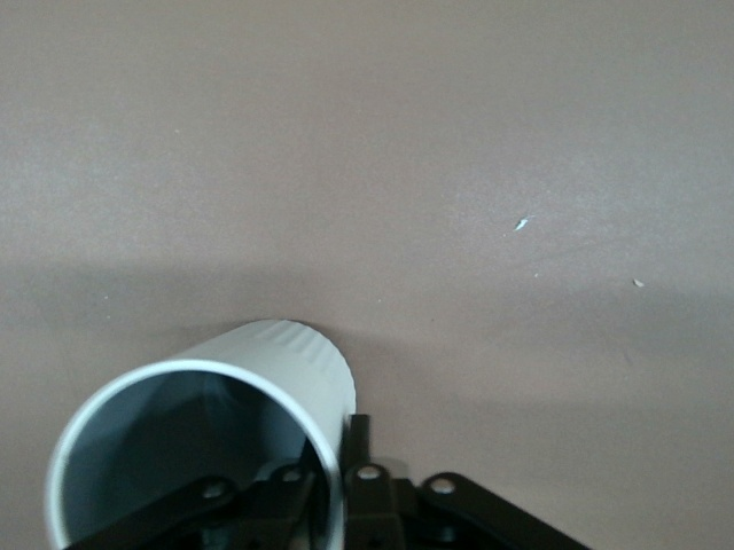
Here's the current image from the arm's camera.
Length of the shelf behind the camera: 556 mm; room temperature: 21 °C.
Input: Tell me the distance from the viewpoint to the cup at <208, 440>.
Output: approximately 195 mm
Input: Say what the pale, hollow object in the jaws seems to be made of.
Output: Plastic, by the look of it
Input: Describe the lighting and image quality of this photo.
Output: The lighting is dim and soft, and the image looks slightly grainy.
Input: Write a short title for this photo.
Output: Gripper Holding a White Cup
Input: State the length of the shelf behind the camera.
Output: The shelf behind the camera is 556 mm long.
